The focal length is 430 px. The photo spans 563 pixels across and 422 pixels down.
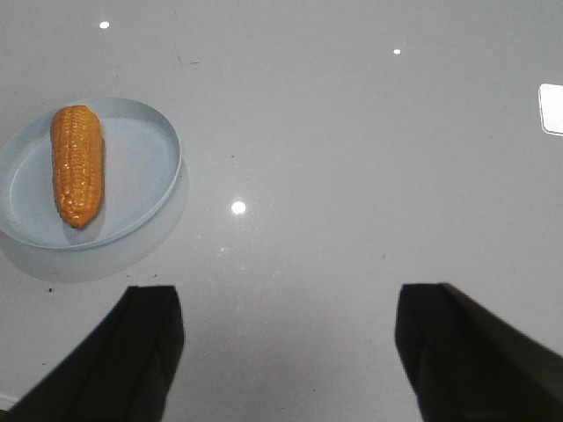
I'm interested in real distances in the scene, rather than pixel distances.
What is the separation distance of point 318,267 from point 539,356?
0.996 feet

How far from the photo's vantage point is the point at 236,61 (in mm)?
531

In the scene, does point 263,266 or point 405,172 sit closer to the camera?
point 263,266

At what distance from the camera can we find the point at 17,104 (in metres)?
0.499

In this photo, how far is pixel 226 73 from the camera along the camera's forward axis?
52.0cm

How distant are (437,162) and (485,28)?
0.237 meters

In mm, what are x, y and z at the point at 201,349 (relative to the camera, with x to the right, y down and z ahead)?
(-61, 117, 343)

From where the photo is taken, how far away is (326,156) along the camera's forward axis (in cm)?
44.5

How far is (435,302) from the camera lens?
0.324ft

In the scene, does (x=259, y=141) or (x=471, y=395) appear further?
(x=259, y=141)

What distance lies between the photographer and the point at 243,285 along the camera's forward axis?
0.371 m

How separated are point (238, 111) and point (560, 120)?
345mm

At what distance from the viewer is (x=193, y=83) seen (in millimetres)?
511

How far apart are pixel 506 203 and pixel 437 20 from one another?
0.928ft

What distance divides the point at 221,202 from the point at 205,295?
94 millimetres

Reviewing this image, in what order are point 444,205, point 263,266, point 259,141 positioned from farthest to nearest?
point 259,141 → point 444,205 → point 263,266

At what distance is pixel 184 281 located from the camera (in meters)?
0.374

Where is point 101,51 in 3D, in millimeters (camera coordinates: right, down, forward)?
(-222, -187, 547)

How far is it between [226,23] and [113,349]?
556 millimetres

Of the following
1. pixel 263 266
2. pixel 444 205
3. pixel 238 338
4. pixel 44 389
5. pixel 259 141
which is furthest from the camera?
pixel 259 141

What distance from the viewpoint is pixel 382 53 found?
53.3cm

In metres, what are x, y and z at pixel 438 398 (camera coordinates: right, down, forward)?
(0.030, 0.038, 0.083)

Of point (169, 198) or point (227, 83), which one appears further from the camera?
point (227, 83)
